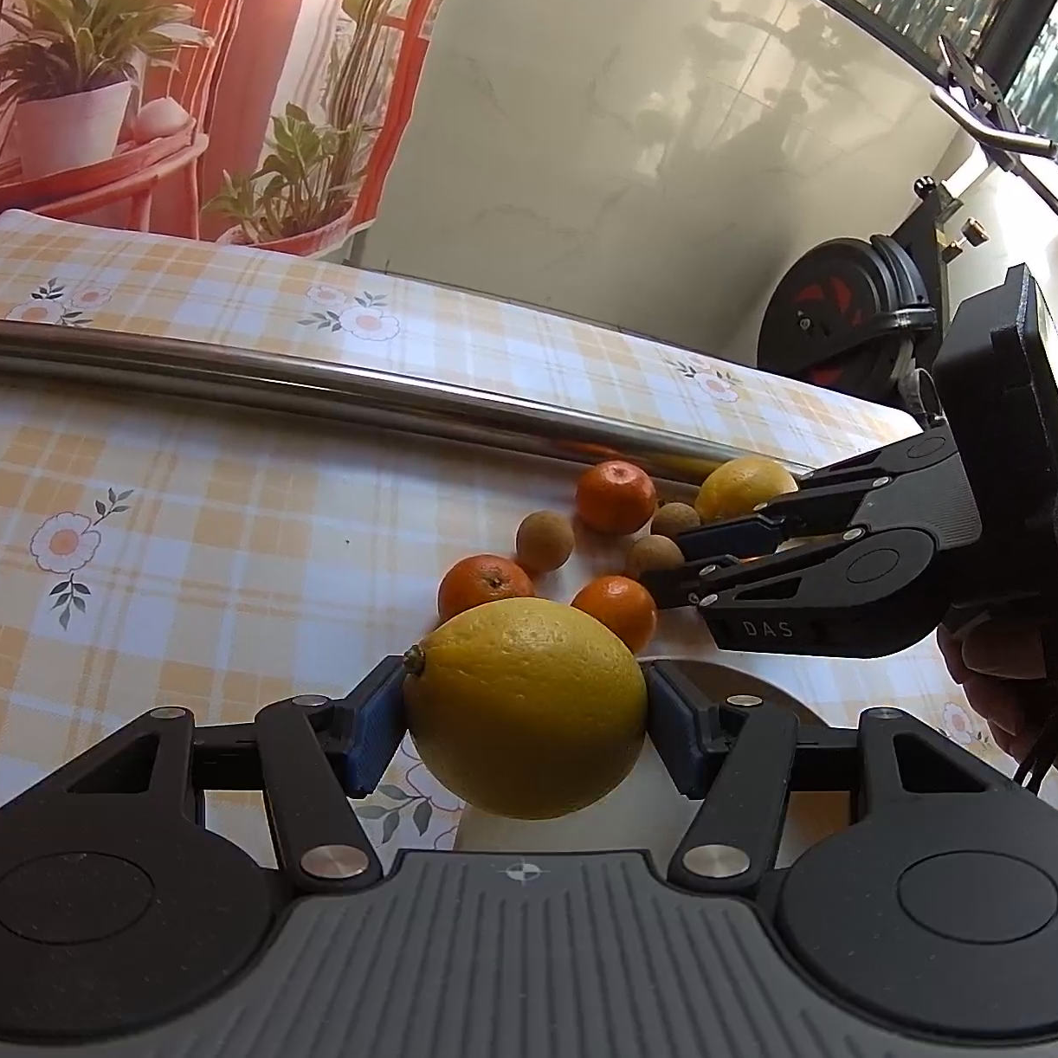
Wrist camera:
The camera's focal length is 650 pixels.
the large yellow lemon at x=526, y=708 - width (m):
0.050
